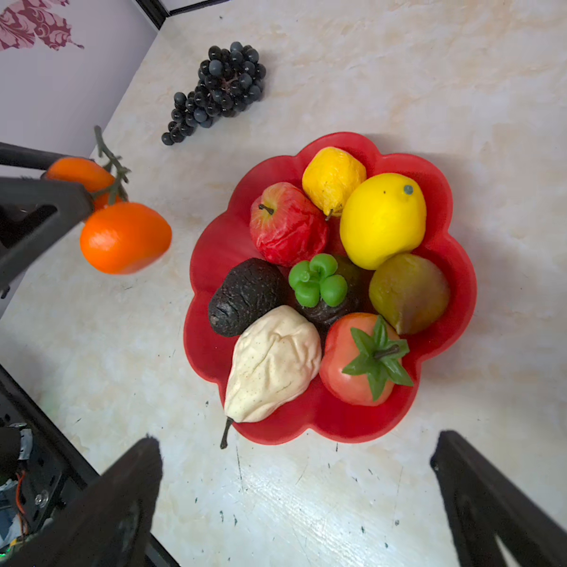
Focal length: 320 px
**Question:** how far ahead along the gripper direction is the red petalled fruit bowl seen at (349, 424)
**Answer:** Approximately 90 mm.

**Question:** The apple seen at (289, 229) on the left side of the tool? Yes or no?
**Answer:** Yes

**Question:** Within 50 mm, is the end effector aimed at the red petalled fruit bowl? Yes or no?
**Answer:** No

